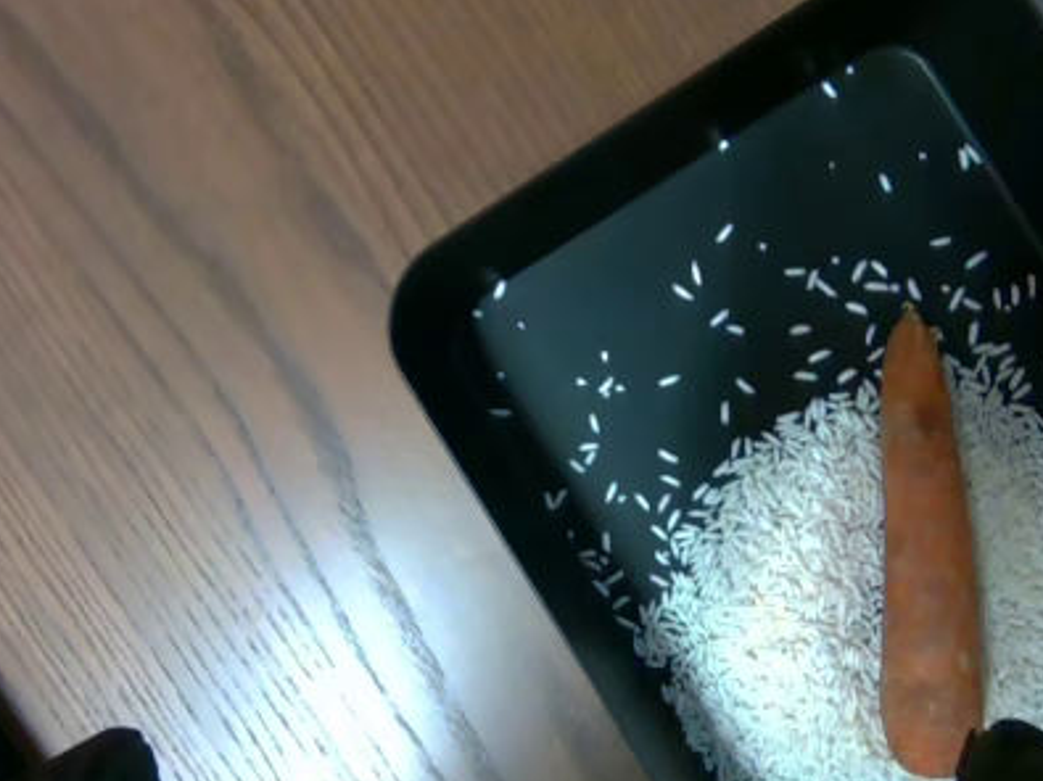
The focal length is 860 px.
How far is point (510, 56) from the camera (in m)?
0.261
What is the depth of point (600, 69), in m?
0.258
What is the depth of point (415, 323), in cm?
24.7
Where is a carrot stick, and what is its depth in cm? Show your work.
Position in the image: (925, 558)
Endpoints: (932, 328), (932, 777)
Size in pixels = 777 − 328 = 449 px
Physical size ≈ 12.5 cm
Depth = focal length × physical size ÷ size in pixels = 860 × 12.5 ÷ 449 = 23.9 cm
